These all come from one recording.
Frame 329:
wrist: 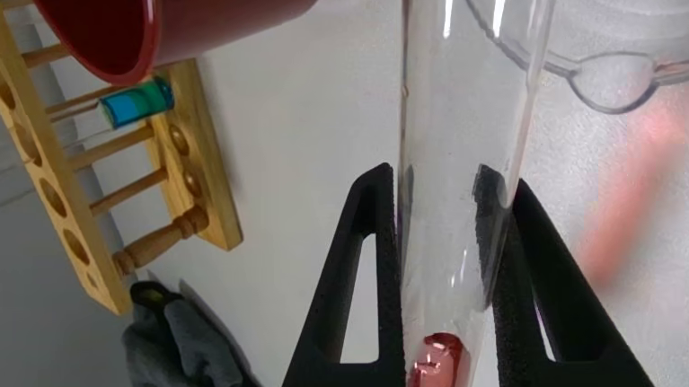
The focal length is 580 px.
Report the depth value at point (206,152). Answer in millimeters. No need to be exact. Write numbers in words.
Three hundred thirty-five millimetres.
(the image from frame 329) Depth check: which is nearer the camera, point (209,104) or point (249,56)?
Point (249,56).
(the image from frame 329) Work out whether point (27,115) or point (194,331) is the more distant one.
Point (194,331).
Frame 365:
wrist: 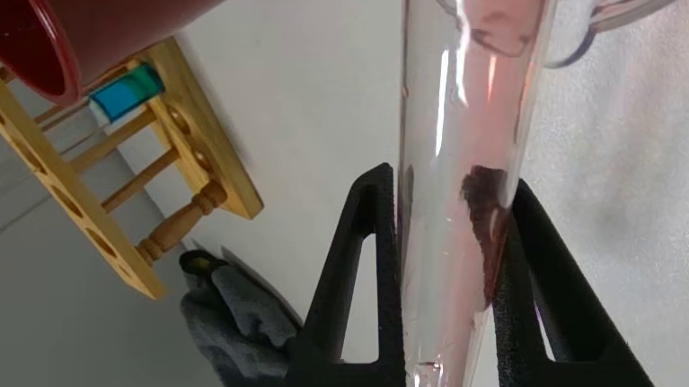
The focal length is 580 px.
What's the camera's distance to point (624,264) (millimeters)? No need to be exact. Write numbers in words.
One hundred eighty-nine millimetres.
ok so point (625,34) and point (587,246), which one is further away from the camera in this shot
Point (587,246).
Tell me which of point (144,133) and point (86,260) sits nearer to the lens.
Point (144,133).
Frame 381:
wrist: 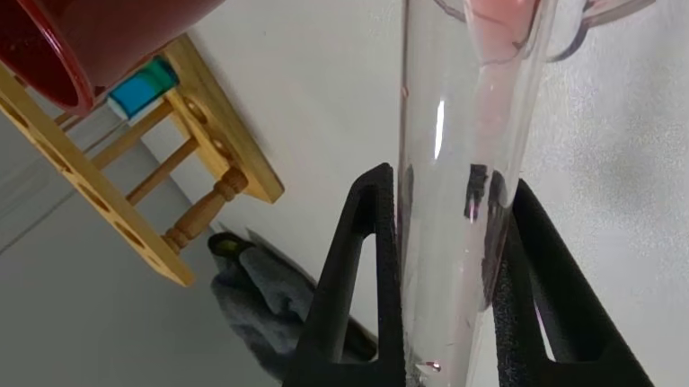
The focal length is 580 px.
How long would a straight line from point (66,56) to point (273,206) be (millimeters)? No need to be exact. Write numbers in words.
Two hundred ninety millimetres.
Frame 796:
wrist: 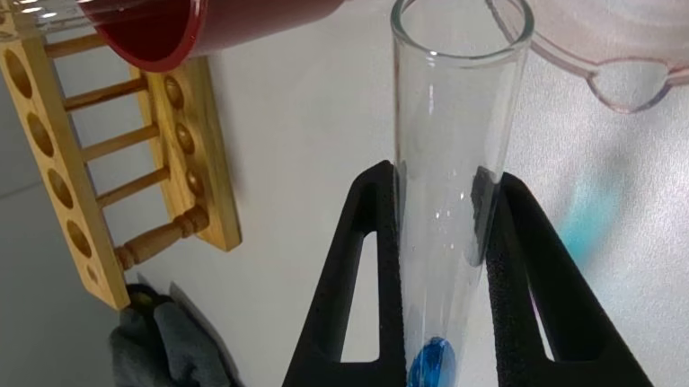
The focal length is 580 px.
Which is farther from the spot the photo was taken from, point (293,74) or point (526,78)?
Point (293,74).
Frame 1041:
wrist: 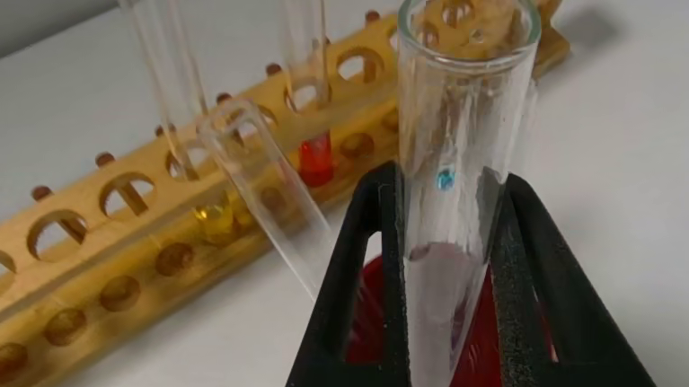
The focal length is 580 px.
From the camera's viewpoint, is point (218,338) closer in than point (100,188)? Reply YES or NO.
NO.
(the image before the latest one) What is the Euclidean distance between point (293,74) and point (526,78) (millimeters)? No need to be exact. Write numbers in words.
One hundred twenty millimetres.
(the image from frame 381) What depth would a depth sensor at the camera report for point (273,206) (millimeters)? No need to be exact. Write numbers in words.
Four hundred twenty-five millimetres.
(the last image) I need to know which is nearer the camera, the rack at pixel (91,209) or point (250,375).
The rack at pixel (91,209).
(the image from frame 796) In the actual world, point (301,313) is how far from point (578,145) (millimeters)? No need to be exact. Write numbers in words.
Two hundred twenty-six millimetres.
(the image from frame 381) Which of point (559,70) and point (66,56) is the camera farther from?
Point (559,70).
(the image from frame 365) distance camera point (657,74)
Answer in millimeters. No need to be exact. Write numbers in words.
One hundred thirty-eight millimetres.
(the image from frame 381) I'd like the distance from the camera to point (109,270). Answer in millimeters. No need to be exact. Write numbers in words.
Five hundred sixty-three millimetres.
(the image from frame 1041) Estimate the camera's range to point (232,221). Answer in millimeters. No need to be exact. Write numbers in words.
Three hundred five millimetres.
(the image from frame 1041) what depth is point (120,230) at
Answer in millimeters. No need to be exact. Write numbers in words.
Two hundred thirty-six millimetres.
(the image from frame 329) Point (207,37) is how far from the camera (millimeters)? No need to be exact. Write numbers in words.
One hundred sixty-five millimetres.
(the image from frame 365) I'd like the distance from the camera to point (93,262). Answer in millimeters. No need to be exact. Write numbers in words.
Five hundred fifty-three millimetres.
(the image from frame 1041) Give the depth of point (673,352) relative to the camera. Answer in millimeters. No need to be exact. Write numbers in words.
Two hundred eighty-nine millimetres.
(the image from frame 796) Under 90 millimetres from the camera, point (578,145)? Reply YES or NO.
NO.
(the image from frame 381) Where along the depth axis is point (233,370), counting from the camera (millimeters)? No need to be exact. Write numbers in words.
Seven hundred five millimetres.
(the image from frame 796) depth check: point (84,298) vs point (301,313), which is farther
Point (84,298).
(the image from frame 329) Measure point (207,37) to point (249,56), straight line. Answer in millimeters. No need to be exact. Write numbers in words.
One hundred seventeen millimetres.
